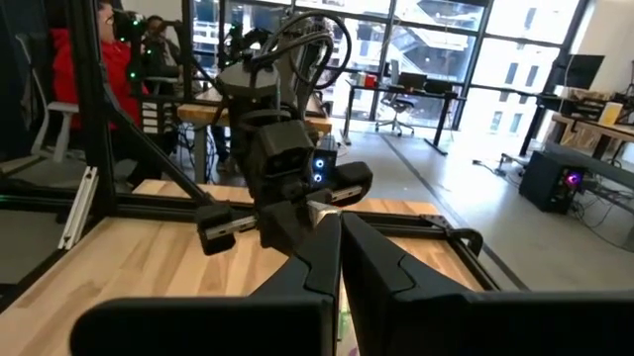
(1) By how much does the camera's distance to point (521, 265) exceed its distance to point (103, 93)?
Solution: approximately 150 centimeters
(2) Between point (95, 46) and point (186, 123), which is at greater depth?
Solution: point (186, 123)
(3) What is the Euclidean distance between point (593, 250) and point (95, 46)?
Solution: approximately 309 centimeters
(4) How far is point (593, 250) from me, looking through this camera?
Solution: approximately 233 centimeters
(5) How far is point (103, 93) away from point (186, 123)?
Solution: approximately 121 centimeters
